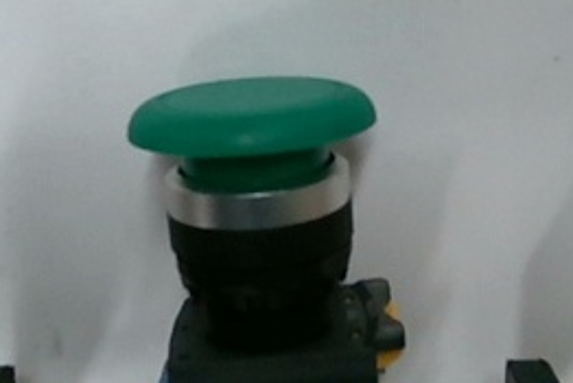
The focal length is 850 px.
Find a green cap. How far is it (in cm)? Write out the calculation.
Position in the image: (241, 134)
Opposite edges: (127, 134), (355, 134)
Size in pixels = 355 − 127 = 228 px
Physical size ≈ 3.3 cm
Distance = focal length × physical size / size in pixels = 850 × 3.3 / 228 = 12.3 cm
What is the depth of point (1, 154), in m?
0.150
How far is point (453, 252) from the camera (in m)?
0.155
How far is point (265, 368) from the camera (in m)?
0.126
